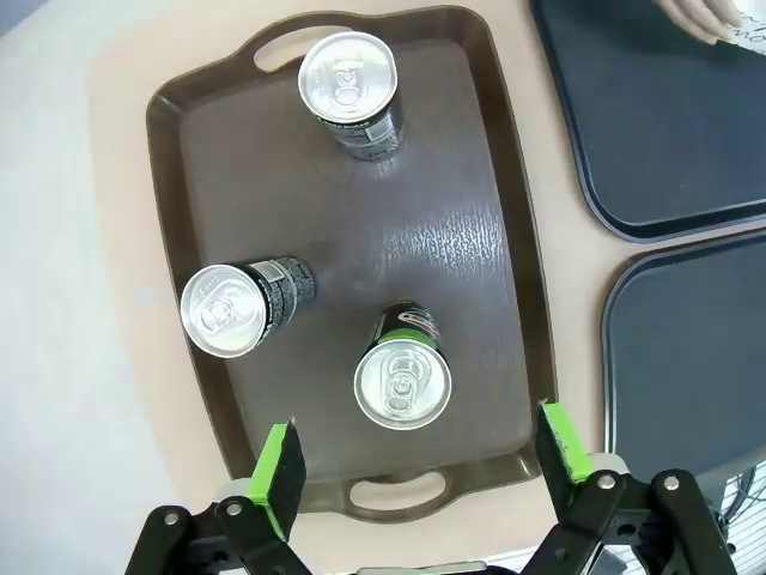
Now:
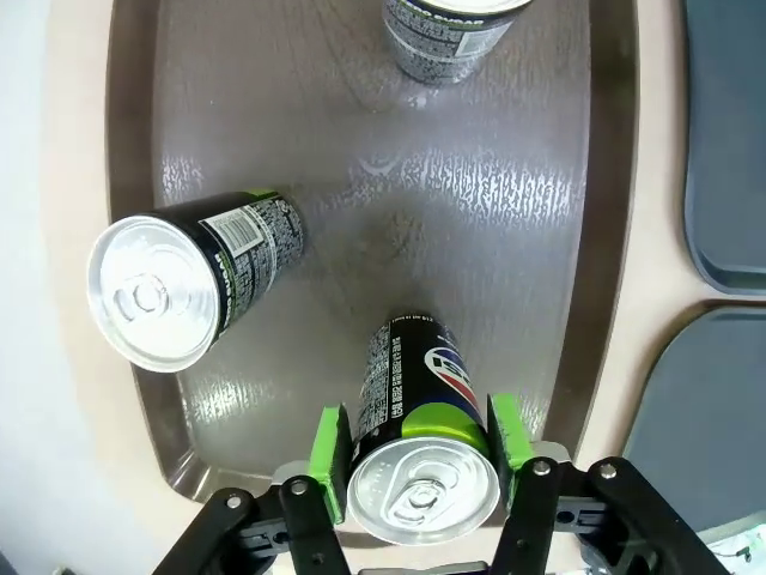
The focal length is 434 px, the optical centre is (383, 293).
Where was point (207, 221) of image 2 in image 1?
[250, 265]
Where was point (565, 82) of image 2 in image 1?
[465, 129]
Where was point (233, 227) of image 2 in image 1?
[266, 268]
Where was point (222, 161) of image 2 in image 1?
[248, 241]
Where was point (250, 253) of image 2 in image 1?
[278, 282]
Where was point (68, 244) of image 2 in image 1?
[142, 323]
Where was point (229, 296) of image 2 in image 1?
[269, 302]
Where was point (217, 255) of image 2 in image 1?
[259, 280]
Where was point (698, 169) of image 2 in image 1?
[588, 157]
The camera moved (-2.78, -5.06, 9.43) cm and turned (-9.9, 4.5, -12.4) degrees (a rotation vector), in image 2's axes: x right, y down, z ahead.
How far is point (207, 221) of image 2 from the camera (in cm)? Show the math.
Match in image 1: (250, 265)
Lens distortion: too large to triangulate
Estimated depth: about 13.3 cm
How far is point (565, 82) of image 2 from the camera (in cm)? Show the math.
Match in image 1: (465, 129)
Lens distortion: too large to triangulate
Estimated depth: about 20.1 cm
